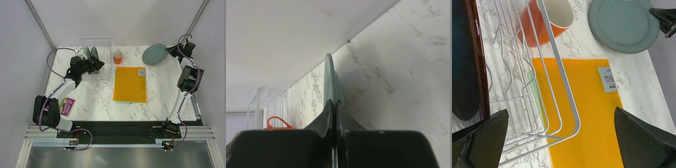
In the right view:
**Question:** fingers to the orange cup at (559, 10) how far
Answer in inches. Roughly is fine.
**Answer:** 10

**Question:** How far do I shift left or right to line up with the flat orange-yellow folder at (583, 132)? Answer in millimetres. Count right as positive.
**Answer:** 49

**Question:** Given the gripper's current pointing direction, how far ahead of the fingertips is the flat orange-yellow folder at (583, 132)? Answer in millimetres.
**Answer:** 105

